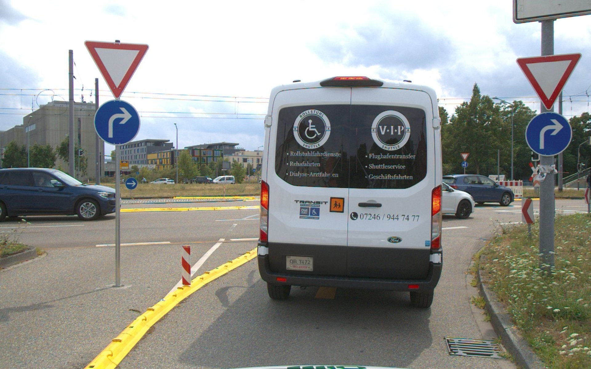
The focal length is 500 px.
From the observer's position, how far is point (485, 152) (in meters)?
59.7

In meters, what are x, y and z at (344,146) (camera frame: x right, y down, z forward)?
(0.45, -0.35, 5.14)

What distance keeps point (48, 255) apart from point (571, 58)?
9.33 metres

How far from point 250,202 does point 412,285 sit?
19.4 metres

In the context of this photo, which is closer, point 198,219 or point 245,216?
point 198,219

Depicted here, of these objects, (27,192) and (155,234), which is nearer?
(155,234)

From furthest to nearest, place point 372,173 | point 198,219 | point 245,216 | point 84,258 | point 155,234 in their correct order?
point 245,216 → point 198,219 → point 155,234 → point 84,258 → point 372,173

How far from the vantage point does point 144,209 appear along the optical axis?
18.9 metres

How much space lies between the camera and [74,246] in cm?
1065

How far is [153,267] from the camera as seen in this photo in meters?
7.95

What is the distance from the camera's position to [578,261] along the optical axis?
7449mm

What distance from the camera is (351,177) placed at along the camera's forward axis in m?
5.11

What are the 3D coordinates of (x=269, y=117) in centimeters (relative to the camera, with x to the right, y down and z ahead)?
(-33, -65, 532)

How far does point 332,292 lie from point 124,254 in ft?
15.7

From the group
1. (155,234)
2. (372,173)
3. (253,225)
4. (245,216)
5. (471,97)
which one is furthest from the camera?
(471,97)

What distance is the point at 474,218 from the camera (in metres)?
16.7

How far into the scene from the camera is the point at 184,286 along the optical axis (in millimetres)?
6514

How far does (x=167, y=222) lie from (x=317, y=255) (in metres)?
11.0

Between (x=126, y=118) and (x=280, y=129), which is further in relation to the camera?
(x=126, y=118)

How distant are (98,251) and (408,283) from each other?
7227mm

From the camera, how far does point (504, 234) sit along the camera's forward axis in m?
11.1

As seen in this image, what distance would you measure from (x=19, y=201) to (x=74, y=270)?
28.3 ft

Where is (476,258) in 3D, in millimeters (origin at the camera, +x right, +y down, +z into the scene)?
(3295, 1372, 9329)
